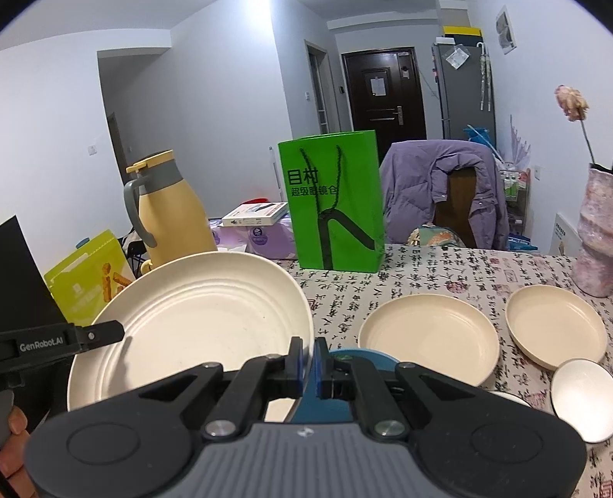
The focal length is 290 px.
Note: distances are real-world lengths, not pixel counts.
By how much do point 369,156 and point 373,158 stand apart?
31 millimetres

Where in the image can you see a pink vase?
(600, 237)

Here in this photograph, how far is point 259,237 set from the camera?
26.24 inches

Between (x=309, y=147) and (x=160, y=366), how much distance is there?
43.9 cm

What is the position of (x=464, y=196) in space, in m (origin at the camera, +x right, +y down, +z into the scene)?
(0.621, -0.219, 1.002)

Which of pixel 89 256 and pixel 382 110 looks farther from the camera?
pixel 382 110

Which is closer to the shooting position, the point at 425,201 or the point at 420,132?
the point at 425,201

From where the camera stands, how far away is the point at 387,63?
3770mm

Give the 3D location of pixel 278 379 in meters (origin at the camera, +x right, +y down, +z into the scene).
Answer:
(-0.009, 0.043, 0.088)

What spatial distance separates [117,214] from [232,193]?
132.9 centimetres

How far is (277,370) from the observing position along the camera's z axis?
0.311ft

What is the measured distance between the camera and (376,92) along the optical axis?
13.375 feet

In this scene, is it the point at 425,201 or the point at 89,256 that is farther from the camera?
the point at 425,201

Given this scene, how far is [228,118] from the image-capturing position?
277.9cm

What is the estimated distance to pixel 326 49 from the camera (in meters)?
3.485

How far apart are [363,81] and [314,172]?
4493 millimetres

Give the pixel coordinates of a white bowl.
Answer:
(584, 399)

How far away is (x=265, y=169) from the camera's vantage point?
9.572 feet

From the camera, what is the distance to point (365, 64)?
390.1 centimetres
